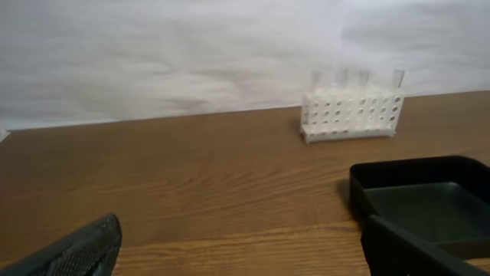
> Which direction, right or left, would a robot push the black tray near [427, 192] to get it to the white perforated plastic rack near [347, 112]?
left
> In the wrist camera image, which vertical direction is the black tray near [427, 192] from the white perforated plastic rack near [347, 112]? Reply with down or up.
down
> Will the fingertips go beyond the white perforated plastic rack near [347, 112] if the gripper is pushed forward 200 mm?
no
